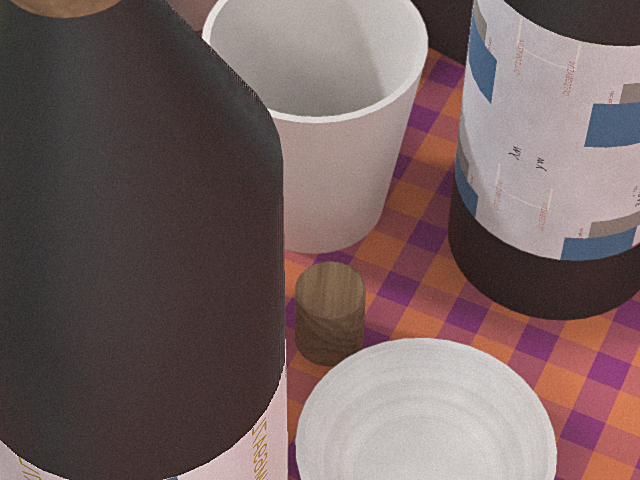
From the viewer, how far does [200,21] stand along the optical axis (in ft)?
2.401

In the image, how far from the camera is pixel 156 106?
1.108 feet

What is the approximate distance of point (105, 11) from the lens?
32.1 cm

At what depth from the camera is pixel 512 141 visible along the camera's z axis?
0.567 metres

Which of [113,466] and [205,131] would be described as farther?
[113,466]

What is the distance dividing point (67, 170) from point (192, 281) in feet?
0.129

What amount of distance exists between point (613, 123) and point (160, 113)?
0.246m

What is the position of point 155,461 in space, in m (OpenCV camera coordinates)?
(-0.042, 0.057, 0.404)

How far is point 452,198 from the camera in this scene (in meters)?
0.642

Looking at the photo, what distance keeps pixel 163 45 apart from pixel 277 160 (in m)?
0.050

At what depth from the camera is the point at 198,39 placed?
0.358 meters

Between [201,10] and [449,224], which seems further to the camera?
[201,10]

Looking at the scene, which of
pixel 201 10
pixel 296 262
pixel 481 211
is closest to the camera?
pixel 481 211

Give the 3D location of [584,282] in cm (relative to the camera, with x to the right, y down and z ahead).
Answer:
(10.4, 1.7, 61.6)

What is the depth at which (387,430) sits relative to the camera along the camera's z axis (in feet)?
1.962

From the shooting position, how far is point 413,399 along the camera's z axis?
60.3cm

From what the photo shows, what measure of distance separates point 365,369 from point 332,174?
7.6cm
